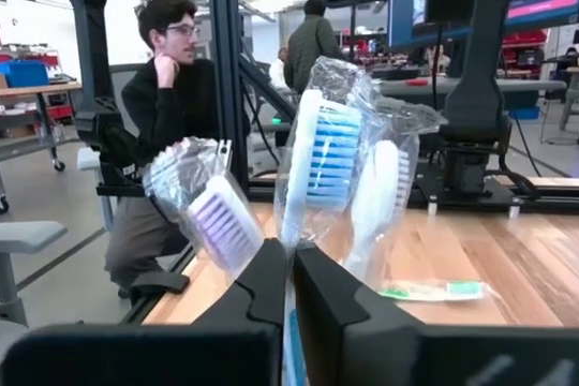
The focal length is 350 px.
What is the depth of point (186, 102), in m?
1.333
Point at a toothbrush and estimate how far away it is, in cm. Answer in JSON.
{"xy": [223, 221], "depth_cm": 10.7}
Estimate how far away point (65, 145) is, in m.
4.557
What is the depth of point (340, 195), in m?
0.098
